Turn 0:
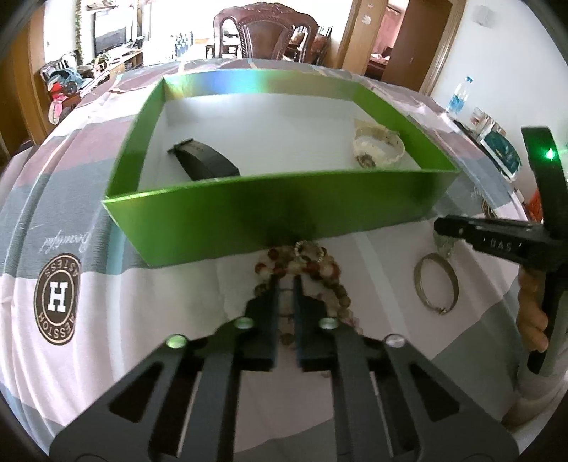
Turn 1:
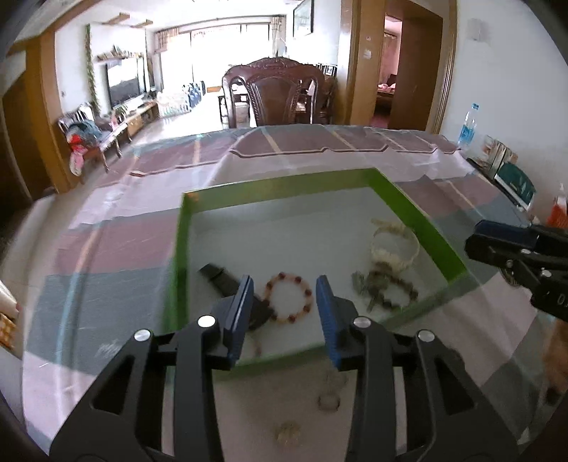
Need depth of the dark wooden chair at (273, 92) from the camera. The dark wooden chair at (273, 92) lies at roughly 0.834 m from the camera.
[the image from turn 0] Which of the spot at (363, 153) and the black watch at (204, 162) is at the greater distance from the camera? Of the spot at (363, 153) and the black watch at (204, 162), the camera is farther from the spot at (363, 153).
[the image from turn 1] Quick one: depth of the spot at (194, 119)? From the look of it, the spot at (194, 119) is 3.311 m from the camera.
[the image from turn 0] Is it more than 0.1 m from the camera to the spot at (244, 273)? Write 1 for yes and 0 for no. 1
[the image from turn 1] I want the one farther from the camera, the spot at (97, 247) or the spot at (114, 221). Of the spot at (97, 247) and the spot at (114, 221), the one farther from the camera is the spot at (114, 221).
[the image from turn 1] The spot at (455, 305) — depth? The camera sees the spot at (455, 305) at a depth of 0.208 m.
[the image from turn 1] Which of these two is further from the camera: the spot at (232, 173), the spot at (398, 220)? As for the spot at (232, 173) and the spot at (398, 220), the farther away is the spot at (232, 173).
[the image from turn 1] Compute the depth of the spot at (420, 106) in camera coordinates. The spot at (420, 106) appears at a camera distance of 2.215 m.
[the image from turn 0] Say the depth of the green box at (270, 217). The camera is separated from the green box at (270, 217) by 0.129 m.
